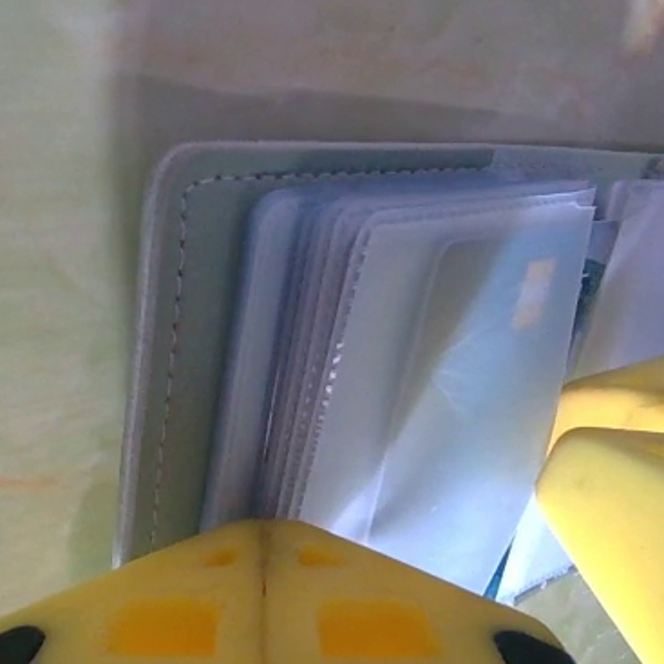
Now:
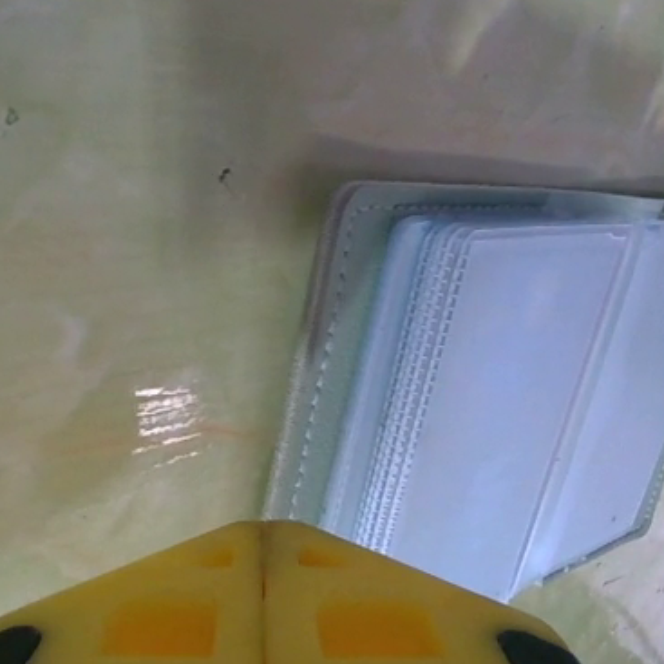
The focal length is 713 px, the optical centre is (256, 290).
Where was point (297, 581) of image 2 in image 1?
on the gripper
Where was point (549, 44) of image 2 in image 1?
out of view
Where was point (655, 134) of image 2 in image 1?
[625, 61]
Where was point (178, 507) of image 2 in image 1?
out of view
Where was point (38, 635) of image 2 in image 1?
on the gripper
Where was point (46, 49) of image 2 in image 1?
out of view
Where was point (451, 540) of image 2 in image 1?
hidden
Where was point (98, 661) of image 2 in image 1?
on the gripper
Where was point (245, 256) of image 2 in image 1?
out of view
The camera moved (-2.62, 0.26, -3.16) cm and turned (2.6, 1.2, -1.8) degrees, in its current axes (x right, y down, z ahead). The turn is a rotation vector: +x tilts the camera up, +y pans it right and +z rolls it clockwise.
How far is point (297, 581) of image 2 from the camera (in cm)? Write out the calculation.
In image 1: it moves with the camera, so can't triangulate
Depth by eye ≈ 7.3 cm
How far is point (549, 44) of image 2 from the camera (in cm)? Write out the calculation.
In image 1: out of view, so can't triangulate
Depth by eye ≈ 12.3 cm
